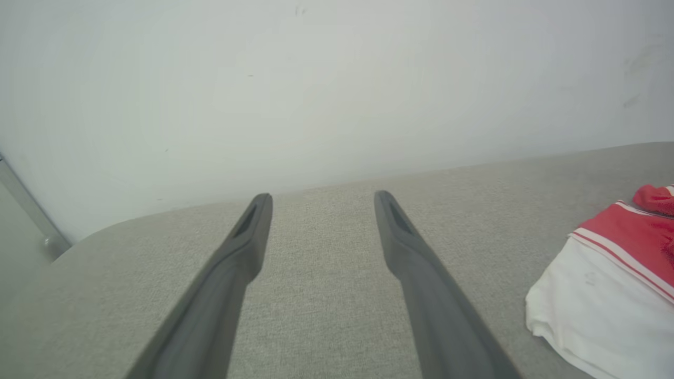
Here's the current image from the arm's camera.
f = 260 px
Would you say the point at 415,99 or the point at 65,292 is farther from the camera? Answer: the point at 415,99
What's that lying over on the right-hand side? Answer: A red and white piece of fabric
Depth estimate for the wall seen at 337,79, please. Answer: 0.491 metres
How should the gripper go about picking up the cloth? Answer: Pinch a loose fold or edge gently and lift it slowly.
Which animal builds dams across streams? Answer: The beaver
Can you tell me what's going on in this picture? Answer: Two dark gripper fingers reach over a grey surface in front of a pale wall, with a red and white cloth lying off to the right.
